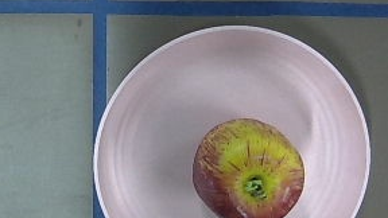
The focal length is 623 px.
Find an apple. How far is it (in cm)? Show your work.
Pixel: (247, 172)
Edge pixels: (208, 133), (287, 212)
Apparent size = √((287 − 208)² + (212 − 133)²) = 112 px
True size ≈ 7.3 cm
Depth = focal length × true size ÷ apparent size = 623 × 7.3 ÷ 112 = 40.6 cm
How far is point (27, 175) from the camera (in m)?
0.474
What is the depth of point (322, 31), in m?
0.457
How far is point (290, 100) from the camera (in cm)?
46.1
